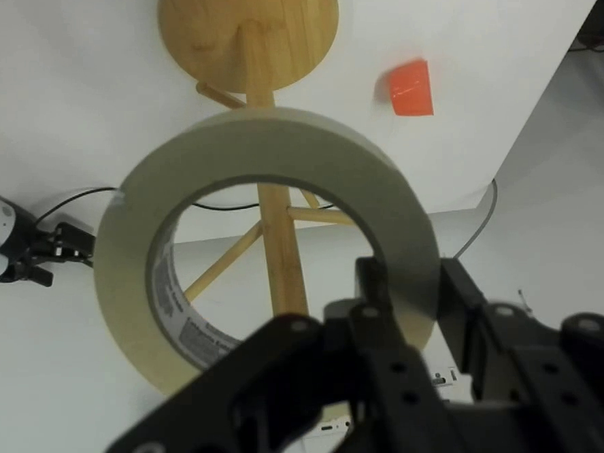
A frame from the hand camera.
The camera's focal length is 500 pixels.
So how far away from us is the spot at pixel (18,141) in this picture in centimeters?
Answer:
About 55.6 cm
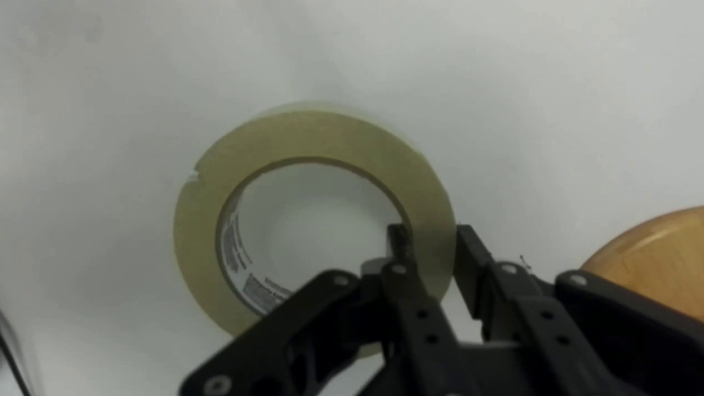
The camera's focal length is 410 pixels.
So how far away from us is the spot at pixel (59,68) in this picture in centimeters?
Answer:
About 20.7 cm
